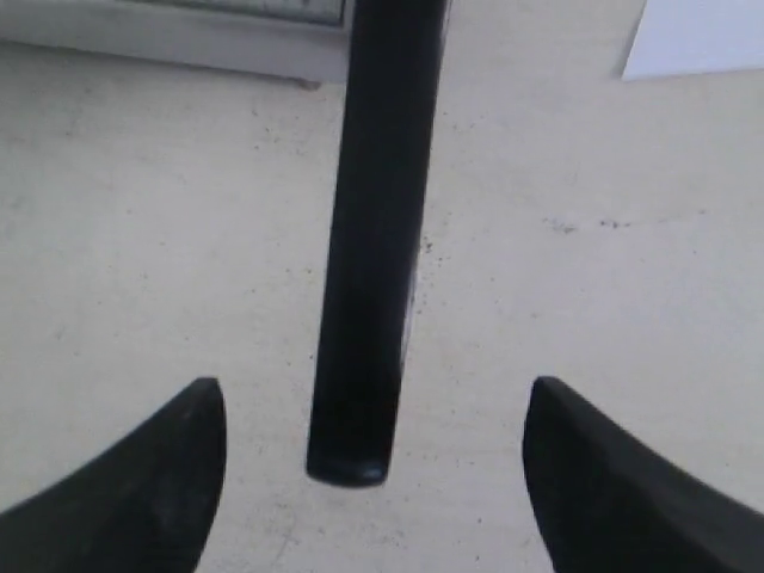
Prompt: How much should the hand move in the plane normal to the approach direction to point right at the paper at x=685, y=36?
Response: Right by 0.099 meters, up by 0.073 meters.

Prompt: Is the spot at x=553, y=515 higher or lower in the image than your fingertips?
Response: Lower.

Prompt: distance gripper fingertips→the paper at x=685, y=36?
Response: 0.159 meters.

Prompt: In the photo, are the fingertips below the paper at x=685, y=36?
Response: Yes.

